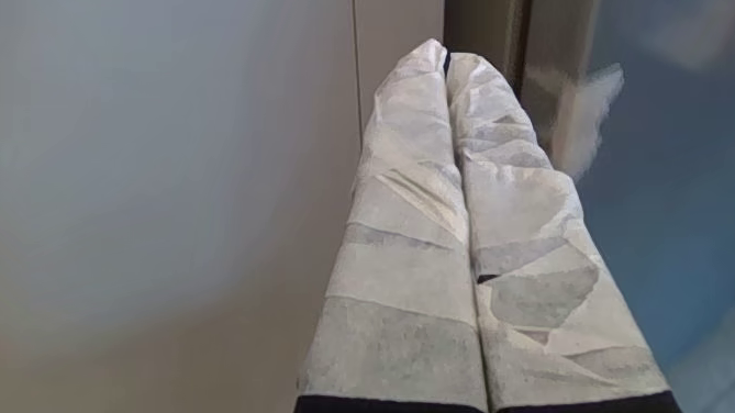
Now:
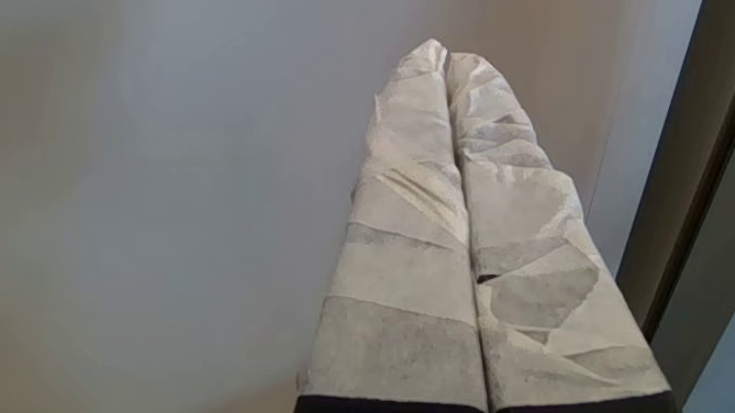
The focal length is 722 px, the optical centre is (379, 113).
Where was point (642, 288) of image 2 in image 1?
hidden
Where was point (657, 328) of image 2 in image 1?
hidden
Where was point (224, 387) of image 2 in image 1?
out of view
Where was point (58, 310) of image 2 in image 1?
out of view
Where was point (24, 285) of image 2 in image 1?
out of view
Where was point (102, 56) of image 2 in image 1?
out of view
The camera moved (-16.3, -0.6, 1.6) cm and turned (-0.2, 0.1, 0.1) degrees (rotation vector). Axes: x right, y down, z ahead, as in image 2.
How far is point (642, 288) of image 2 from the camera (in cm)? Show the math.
Same point in image 1: hidden, so can't triangulate
Depth by eye ≈ 66.6 cm
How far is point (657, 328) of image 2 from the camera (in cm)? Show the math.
Same point in image 1: hidden, so can't triangulate
Depth by eye ≈ 68.3 cm
